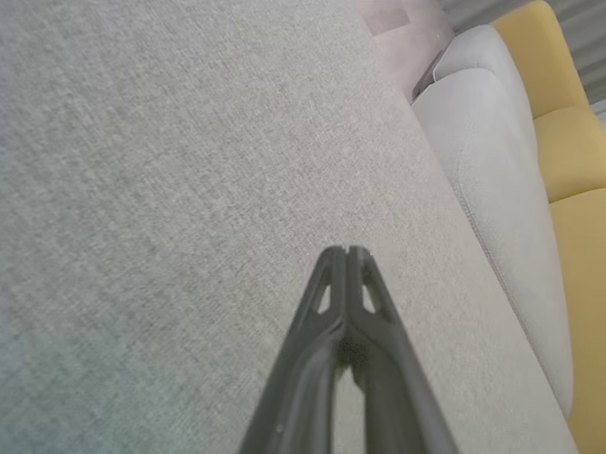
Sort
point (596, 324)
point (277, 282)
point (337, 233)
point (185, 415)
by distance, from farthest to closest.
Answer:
1. point (596, 324)
2. point (337, 233)
3. point (277, 282)
4. point (185, 415)

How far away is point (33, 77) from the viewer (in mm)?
120

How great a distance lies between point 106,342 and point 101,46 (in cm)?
9.2

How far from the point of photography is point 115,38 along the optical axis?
14.2 cm

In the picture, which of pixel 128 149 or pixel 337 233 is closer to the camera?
pixel 128 149

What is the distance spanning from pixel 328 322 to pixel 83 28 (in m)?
0.122

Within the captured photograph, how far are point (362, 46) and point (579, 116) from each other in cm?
239.2

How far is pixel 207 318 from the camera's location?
13.6 centimetres

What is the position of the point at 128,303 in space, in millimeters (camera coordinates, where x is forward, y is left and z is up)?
(120, 48, -21)

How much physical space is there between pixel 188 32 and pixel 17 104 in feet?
0.247

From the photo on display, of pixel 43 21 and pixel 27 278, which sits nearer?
pixel 27 278

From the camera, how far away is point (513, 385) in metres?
0.320

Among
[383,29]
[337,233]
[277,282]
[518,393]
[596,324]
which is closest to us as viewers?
[277,282]

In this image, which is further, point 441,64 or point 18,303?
point 441,64

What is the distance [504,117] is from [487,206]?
551 millimetres

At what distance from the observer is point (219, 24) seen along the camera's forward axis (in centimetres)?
18.4

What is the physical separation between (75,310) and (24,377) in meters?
0.018

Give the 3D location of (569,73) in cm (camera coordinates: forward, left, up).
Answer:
(235.2, -159.6, 92.7)

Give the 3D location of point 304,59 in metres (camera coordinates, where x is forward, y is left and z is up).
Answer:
(0.231, -0.001, 0.092)

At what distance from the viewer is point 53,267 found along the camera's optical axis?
0.361 feet

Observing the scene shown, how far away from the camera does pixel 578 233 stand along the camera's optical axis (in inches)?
50.93

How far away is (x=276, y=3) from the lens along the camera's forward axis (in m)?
0.230

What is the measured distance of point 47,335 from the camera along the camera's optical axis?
0.105 meters
